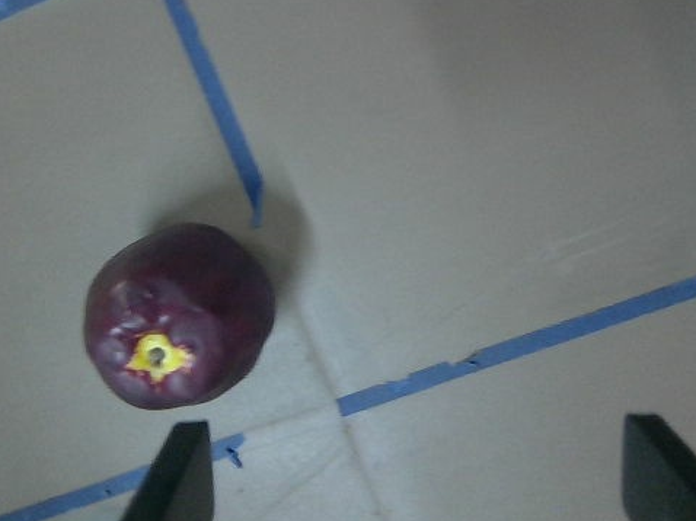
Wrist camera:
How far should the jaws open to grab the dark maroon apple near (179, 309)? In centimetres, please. Around 7.5 centimetres, I'd say.
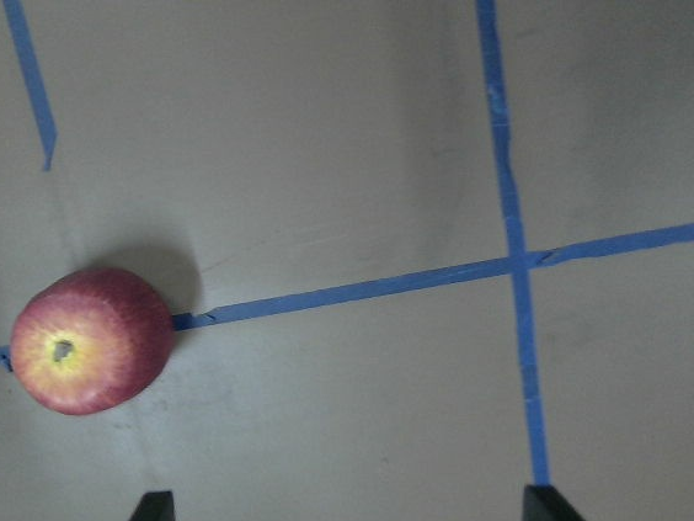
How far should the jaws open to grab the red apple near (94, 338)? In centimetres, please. Around 8.2 centimetres, I'd say.
